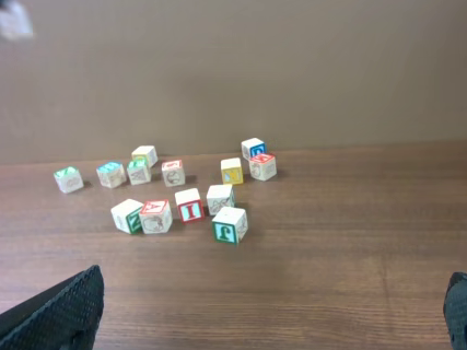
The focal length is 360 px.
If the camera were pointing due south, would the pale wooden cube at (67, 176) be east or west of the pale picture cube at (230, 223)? east
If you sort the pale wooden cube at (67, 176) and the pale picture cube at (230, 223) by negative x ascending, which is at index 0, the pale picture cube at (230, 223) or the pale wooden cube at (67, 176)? the pale picture cube
